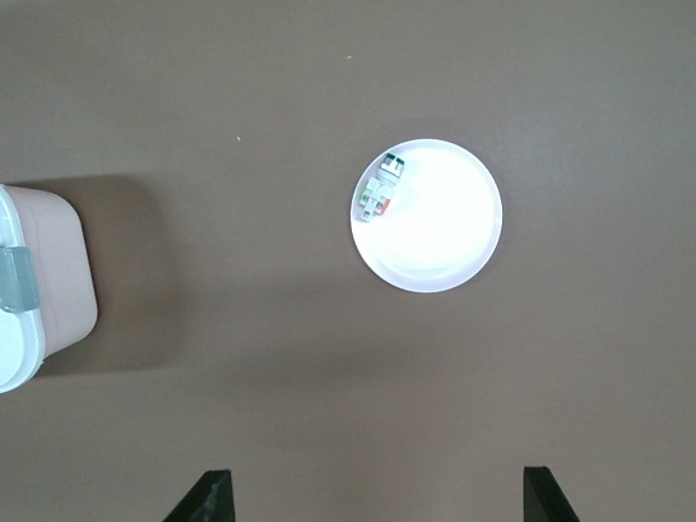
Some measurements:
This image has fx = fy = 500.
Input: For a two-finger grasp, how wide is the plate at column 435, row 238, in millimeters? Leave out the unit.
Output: 184
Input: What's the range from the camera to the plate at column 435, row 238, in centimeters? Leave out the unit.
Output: 61.8
